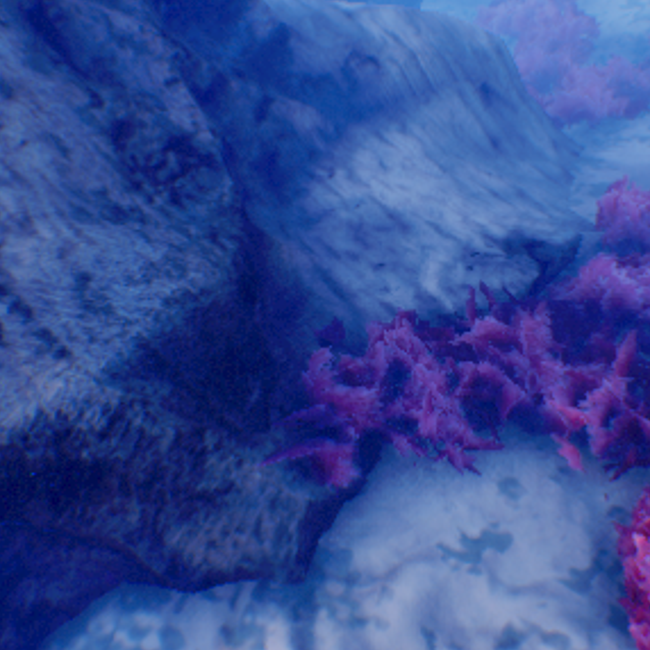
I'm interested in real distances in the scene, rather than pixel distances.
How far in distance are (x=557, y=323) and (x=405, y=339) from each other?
1.27 m

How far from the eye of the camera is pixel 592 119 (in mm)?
9698

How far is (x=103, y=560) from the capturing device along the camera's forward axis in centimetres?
490

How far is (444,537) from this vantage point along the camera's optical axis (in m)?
4.54

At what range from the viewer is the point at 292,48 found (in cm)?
723

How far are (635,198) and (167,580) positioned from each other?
4969 millimetres

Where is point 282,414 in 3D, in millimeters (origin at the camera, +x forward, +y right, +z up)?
(4815, -242, -568)

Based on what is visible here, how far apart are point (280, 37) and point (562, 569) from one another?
18.0 ft

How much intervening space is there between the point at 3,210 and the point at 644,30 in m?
11.3

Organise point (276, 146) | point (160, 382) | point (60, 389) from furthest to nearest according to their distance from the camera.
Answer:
point (276, 146) > point (160, 382) > point (60, 389)

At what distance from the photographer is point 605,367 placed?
16.9 feet

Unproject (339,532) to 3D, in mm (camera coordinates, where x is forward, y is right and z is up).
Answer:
(4731, 123, -1312)

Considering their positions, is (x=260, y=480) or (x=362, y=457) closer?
(x=260, y=480)

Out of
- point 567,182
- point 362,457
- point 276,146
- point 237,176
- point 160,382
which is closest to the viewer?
point 160,382

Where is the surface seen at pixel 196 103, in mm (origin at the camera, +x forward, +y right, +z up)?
(5465, -918, 1652)

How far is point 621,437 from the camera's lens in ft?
14.9

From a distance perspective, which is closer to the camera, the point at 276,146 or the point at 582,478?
the point at 582,478

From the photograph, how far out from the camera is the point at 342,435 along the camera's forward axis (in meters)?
4.91

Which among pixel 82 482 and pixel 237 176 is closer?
pixel 82 482

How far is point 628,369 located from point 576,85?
21.6ft

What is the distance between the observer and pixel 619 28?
12.0 metres

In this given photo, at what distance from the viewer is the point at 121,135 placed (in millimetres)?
4662

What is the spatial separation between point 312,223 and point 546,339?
2380 millimetres
